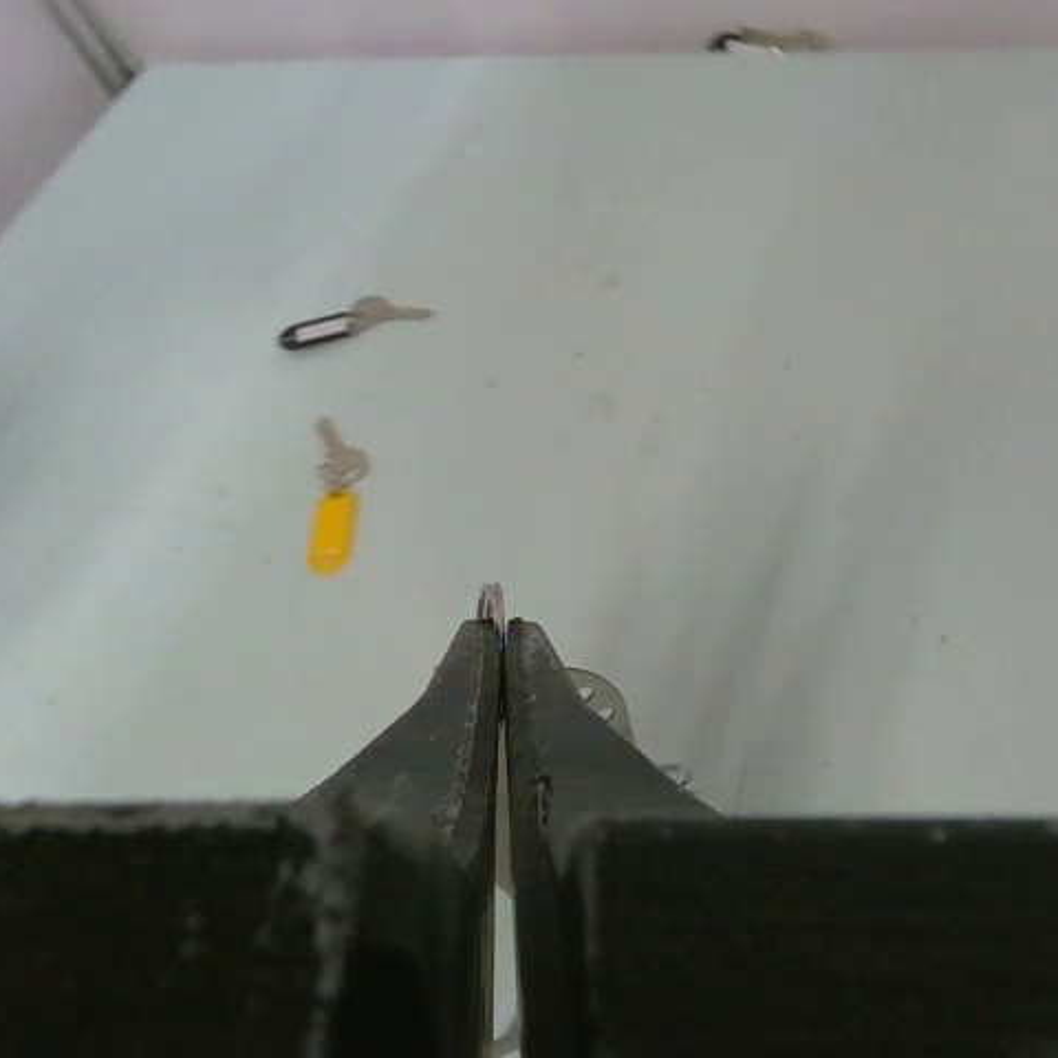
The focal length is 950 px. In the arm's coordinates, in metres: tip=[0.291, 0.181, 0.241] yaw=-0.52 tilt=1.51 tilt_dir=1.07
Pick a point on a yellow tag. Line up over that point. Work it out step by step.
Yellow tag: pixel (333, 519)
Going straight down, the gripper lands at: (721, 950)
Gap right in the picture ≈ -0.166 m
Gap up in the picture ≈ 0.213 m
Picture right, in the arm's axes = (cos(yaw), sin(yaw)) = (cos(-0.52), sin(-0.52)) = (0.868, -0.497)
Picture up, in the arm's axes = (-sin(yaw), cos(yaw)) = (0.497, 0.868)
Move = gap right × picture right + gap up × picture up = -0.166 × (0.868, -0.497) + 0.213 × (0.497, 0.868) = (-0.038, 0.267) m
Target = tip + move = (0.291, 0.181) + (-0.038, 0.267) = (0.253, 0.448) m
Length of the move = √((-0.038)² + 0.267²) = 0.270 m
Lined up to begin with (within 0.02 m)? 0.270 ≥ 0.02, so no
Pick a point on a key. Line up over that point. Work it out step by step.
Key: pixel (347, 461)
Going straight down, the gripper lands at: (721, 950)
Gap right in the picture ≈ -0.161 m
Gap up in the picture ≈ 0.248 m
Picture right, in the arm's axes = (cos(yaw), sin(yaw)) = (cos(-0.52), sin(-0.52)) = (0.868, -0.497)
Picture up, in the arm's axes = (-sin(yaw), cos(yaw)) = (0.497, 0.868)
Move = gap right × picture right + gap up × picture up = -0.161 × (0.868, -0.497) + 0.248 × (0.497, 0.868) = (-0.016, 0.295) m
Target = tip + move = (0.291, 0.181) + (-0.016, 0.295) = (0.275, 0.476) m
Length of the move = √((-0.016)² + 0.295²) = 0.295 m
Lined up to begin with (within 0.02 m)? 0.295 ≥ 0.02, so no
